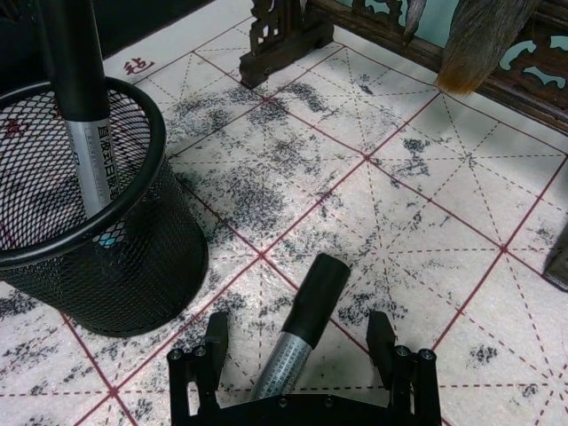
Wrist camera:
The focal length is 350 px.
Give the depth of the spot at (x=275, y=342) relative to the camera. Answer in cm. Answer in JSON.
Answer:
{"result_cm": 18}
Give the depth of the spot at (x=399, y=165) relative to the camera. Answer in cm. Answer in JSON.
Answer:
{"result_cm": 23}
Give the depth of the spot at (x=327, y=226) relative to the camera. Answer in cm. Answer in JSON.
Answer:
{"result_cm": 21}
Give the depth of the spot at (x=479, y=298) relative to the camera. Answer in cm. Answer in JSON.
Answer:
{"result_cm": 18}
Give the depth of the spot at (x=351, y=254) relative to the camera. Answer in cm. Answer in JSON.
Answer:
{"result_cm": 20}
